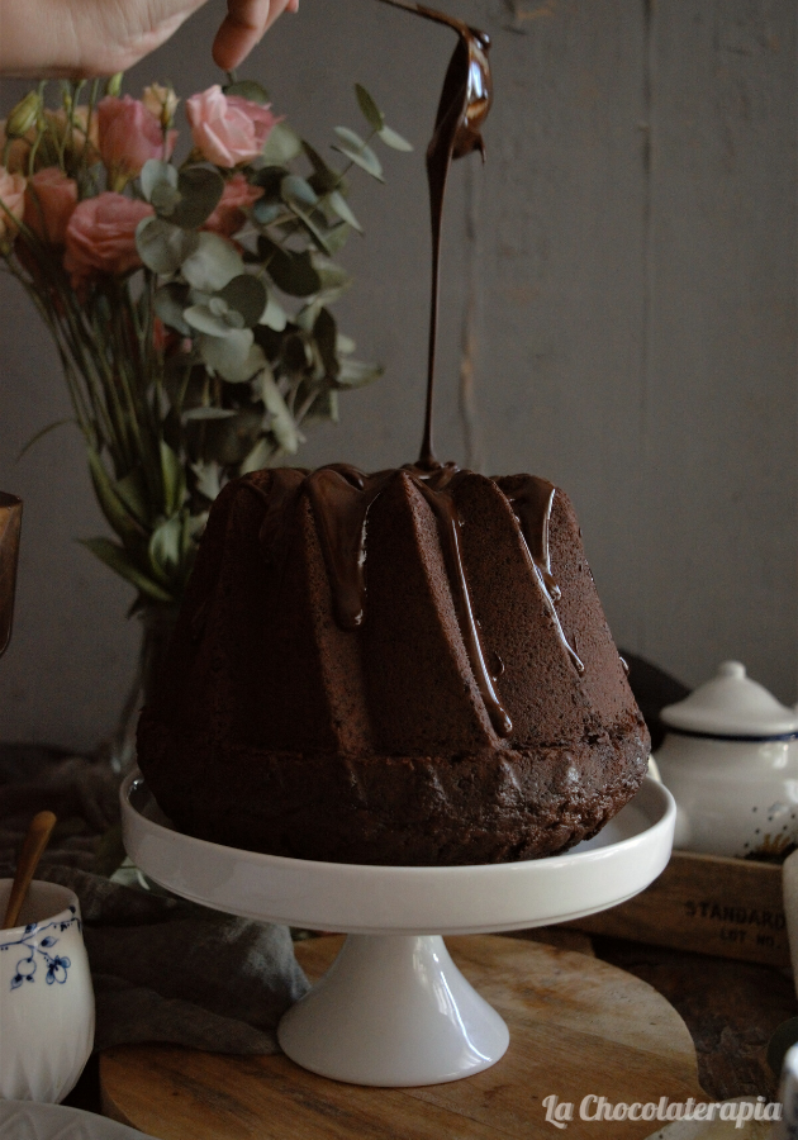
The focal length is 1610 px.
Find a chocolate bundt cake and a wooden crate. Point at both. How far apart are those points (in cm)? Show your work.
Chocolate bundt cake: pixel (393, 674), depth ≈ 75.5 cm
Wooden crate: pixel (704, 910), depth ≈ 96.2 cm
Offset across the image ≈ 24.2 cm
Depth offset = 96.2 − 75.5 = 20.7 cm
Distance = √(offset across the image² + depth offset²) = √(24.2² + 20.7²) = 31.8 cm
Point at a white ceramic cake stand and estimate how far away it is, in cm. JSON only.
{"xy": [399, 932], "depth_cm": 71.5}
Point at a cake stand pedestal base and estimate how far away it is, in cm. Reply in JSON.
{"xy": [394, 1016], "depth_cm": 82.5}
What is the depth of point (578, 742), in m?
0.77
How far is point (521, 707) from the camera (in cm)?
76.2
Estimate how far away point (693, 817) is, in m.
0.99
